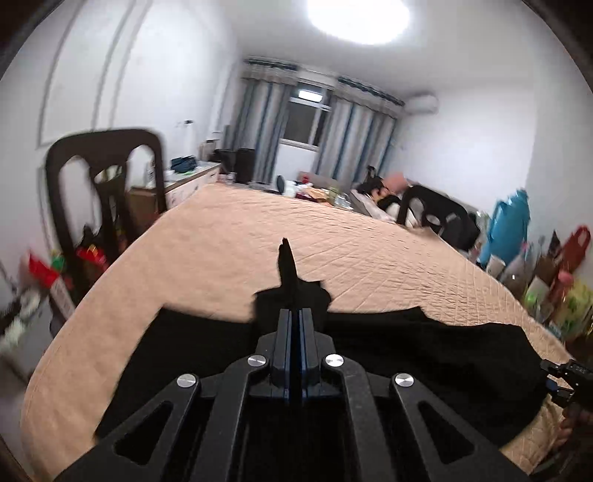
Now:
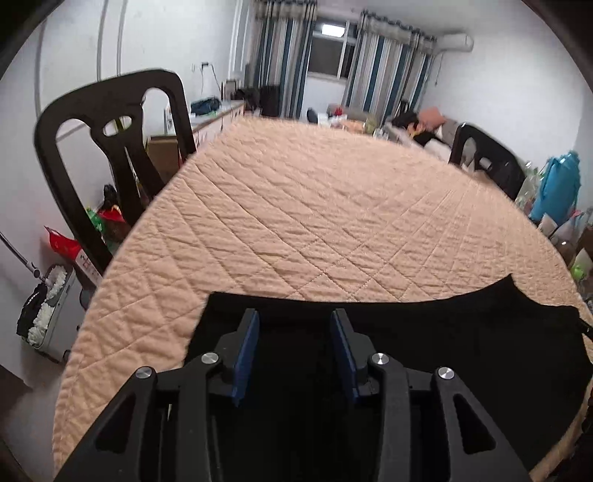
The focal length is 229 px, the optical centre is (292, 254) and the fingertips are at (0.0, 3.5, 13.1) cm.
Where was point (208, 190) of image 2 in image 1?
[172, 242]
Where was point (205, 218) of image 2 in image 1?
[168, 263]
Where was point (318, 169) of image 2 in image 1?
[263, 231]
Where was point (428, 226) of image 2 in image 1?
[345, 275]
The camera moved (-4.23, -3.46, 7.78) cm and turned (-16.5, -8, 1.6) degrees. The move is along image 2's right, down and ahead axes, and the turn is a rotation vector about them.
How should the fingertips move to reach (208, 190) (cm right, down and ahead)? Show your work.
Match in image 1: (172, 242)
Lens distortion: too large to triangulate
Depth ≈ 24.1 cm
Right of the camera ≈ -9.7 cm
Down from the camera ≈ -7.4 cm
Offset = (right, down, depth) − fingertips = (-9.7, -7.4, 24.1) − (0.0, 3.5, 13.1) = (-9.7, -10.9, 11.0) cm
Is that point where the fingertips would close? no
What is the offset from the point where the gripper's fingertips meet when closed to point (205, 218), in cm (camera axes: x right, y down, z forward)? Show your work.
Match in image 1: (168, 263)
Lens distortion: too large to triangulate
Depth ≈ 20.8 cm
Right of the camera ≈ -8.4 cm
Down from the camera ≈ -3.5 cm
Offset = (right, down, depth) − fingertips = (-8.4, -3.5, 20.8) − (0.0, 3.5, 13.1) = (-8.4, -7.0, 7.7) cm
Is that point where the fingertips would close? no
